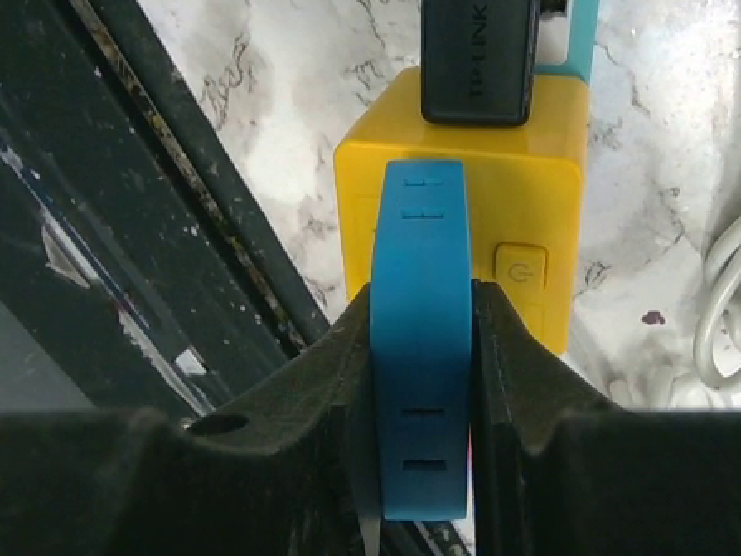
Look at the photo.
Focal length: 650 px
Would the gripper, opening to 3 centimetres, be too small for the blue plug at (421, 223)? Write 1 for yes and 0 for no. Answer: 0
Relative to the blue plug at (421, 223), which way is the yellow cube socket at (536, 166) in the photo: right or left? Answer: Right.
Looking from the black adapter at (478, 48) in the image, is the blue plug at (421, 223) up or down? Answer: Down.
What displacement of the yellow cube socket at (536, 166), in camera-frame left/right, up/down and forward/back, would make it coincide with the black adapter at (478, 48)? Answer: 1.3 centimetres left, then 2.6 centimetres up, then 0.3 centimetres back.
